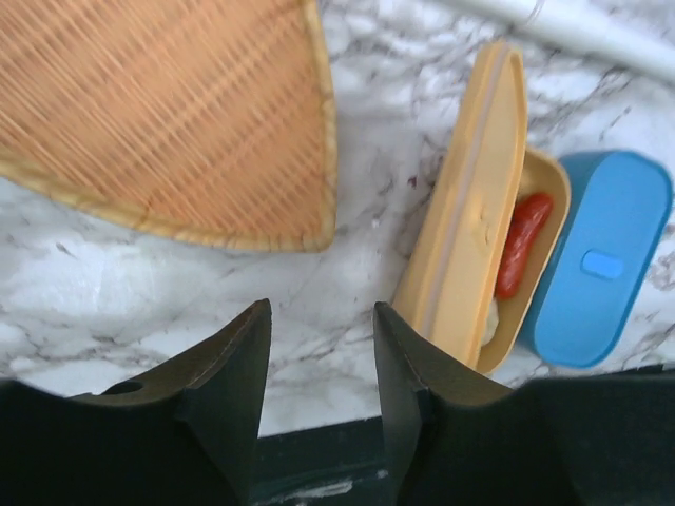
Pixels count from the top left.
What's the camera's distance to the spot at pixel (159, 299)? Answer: 29.5 cm.
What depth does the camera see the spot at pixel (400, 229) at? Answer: 33.8 cm.
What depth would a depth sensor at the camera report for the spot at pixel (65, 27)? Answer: 23.4 cm.
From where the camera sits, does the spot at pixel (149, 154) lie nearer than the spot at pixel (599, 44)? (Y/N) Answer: Y.
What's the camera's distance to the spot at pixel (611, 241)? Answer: 34.8 cm.
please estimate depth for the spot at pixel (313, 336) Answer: 33.7 cm.
